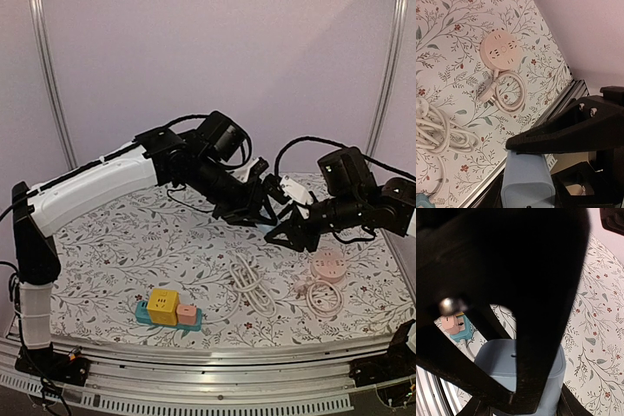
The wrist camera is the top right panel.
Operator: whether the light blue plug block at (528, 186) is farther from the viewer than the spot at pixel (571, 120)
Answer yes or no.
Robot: no
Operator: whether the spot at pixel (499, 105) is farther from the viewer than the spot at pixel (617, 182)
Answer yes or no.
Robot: yes
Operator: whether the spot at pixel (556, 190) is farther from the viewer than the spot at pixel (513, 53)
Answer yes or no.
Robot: no
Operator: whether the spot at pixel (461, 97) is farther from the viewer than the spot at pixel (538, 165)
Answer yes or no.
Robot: yes
